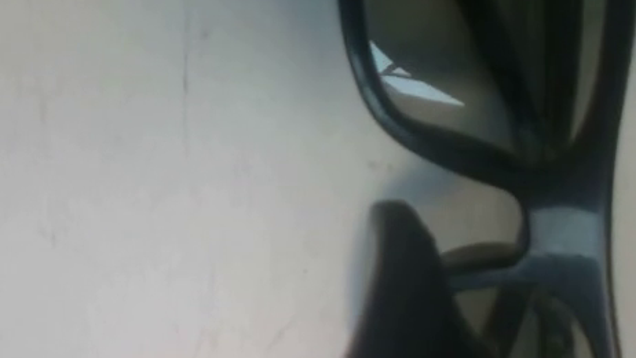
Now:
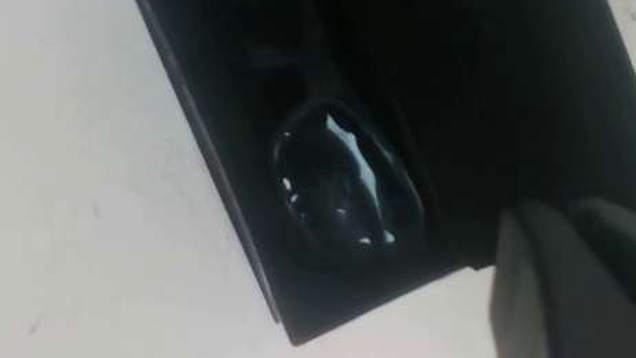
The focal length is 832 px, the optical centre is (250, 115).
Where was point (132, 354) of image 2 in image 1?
out of view
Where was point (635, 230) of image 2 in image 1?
on the gripper
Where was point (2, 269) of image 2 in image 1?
out of view
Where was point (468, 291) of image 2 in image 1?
out of view
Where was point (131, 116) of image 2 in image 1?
out of view
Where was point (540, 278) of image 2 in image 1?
on the gripper
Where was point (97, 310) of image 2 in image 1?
out of view
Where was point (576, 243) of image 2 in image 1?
on the gripper
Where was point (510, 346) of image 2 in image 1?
on the gripper
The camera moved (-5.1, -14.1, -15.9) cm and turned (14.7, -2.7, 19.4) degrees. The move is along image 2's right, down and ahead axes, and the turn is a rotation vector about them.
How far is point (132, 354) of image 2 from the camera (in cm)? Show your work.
In image 1: out of view, so can't triangulate
Depth by eye ≈ 29.4 cm
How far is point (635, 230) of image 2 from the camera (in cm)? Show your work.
In image 1: it moves with the camera, so can't triangulate
Depth by eye ≈ 10.5 cm
